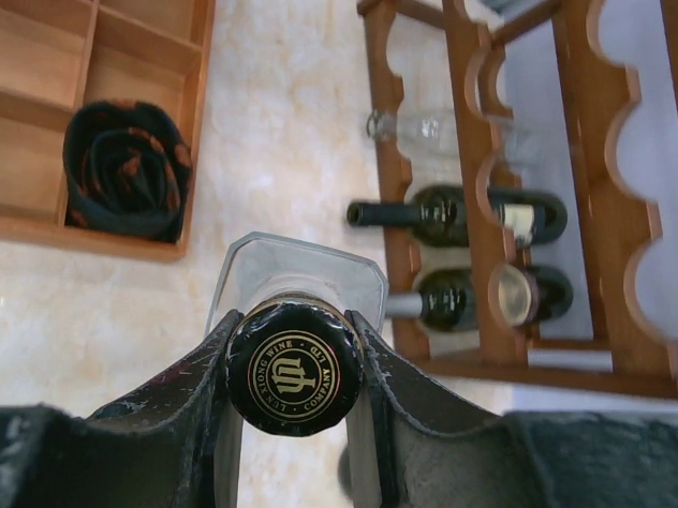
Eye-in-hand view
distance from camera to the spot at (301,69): 492 mm.
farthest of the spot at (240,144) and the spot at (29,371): The spot at (240,144).
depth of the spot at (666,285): 530 mm.
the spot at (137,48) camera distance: 371 mm.
